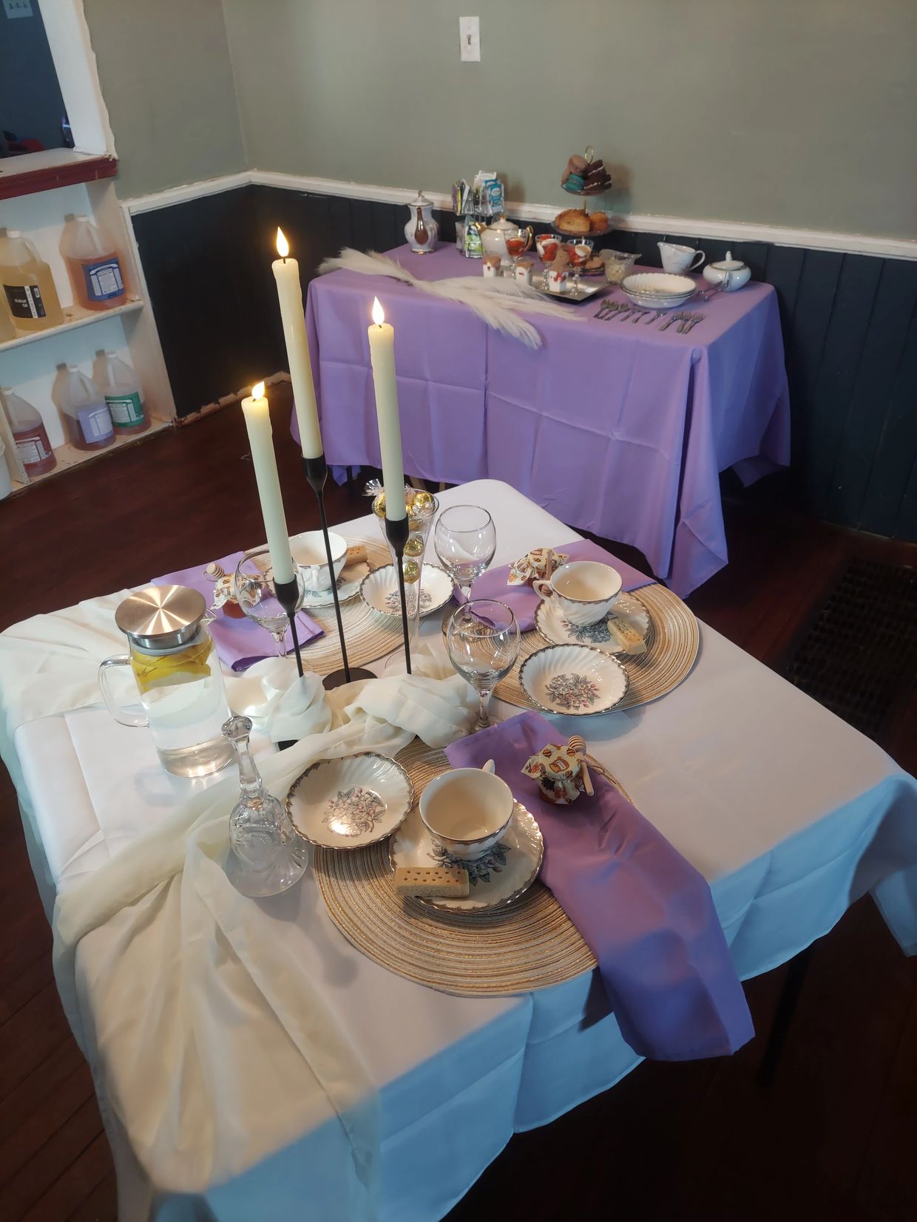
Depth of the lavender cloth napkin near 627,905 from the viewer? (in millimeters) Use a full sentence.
Seen from the camera, the lavender cloth napkin near 627,905 lies at a depth of 1259 millimeters.
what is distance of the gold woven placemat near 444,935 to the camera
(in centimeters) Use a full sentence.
The estimated depth of the gold woven placemat near 444,935 from the camera is 125.0 centimeters.
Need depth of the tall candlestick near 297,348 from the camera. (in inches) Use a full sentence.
The distance between the lens and the tall candlestick near 297,348 is 49.7 inches.
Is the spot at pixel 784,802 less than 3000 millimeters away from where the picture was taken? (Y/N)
Y
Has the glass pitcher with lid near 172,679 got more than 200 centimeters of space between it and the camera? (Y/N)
N
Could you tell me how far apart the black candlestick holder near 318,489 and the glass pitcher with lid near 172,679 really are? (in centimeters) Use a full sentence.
A straight line from the black candlestick holder near 318,489 to the glass pitcher with lid near 172,679 would be 29.0 centimeters long.
